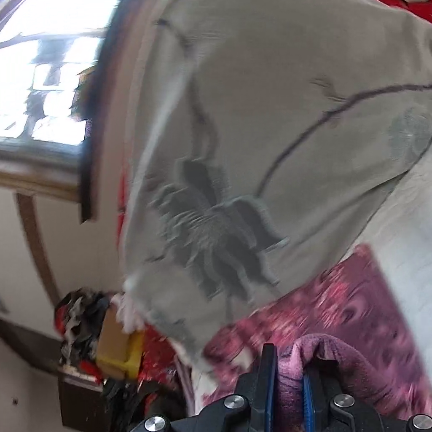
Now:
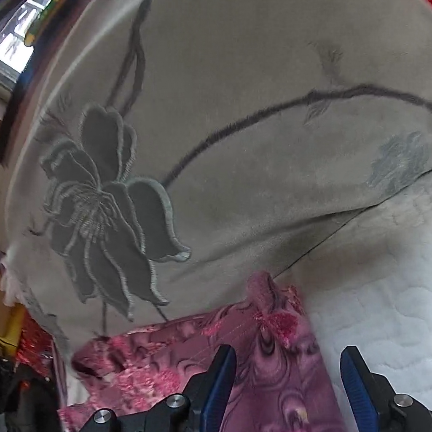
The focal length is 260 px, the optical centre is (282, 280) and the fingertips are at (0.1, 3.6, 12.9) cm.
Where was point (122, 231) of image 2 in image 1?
[232, 237]
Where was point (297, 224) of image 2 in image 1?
[355, 200]
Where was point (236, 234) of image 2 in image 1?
[315, 218]
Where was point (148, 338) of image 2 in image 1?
[267, 314]
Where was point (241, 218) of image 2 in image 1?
[314, 206]
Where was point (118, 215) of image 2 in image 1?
[229, 226]
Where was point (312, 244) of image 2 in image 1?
[371, 211]
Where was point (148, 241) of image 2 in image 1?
[257, 237]
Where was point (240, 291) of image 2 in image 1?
[332, 259]
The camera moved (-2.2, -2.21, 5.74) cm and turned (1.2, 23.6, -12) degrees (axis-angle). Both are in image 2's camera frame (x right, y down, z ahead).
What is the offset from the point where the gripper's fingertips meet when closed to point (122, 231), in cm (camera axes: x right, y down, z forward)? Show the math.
Match in image 1: (232, 237)
Lens distortion: too large to triangulate
Estimated depth ~ 14.8 cm
Right of the camera ~ -10.8 cm
Down from the camera ~ -3.3 cm
Offset = (right, down, depth) - fingertips = (-10.8, -3.3, 14.8) - (0.1, 3.6, 12.9) = (-10.9, -6.9, 1.9) cm
Would the fingertips close on that exact spot? no
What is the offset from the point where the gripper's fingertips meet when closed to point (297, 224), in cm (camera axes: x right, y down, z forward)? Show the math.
Match in image 1: (355, 200)
Lens distortion: too large to triangulate
Estimated depth ~ 14.4 cm
Right of the camera = (x - centre x) * depth / focal length = (297 - 282) * 14.4 / 260 = 0.8 cm
Down from the camera = (y - centre y) * depth / focal length = (224 - 280) * 14.4 / 260 = -3.1 cm
Offset = (right, down, depth) - fingertips = (0.8, -3.1, 14.4) - (0.1, 3.6, 12.9) = (0.7, -6.7, 1.5) cm
Would the fingertips close on that exact spot? no
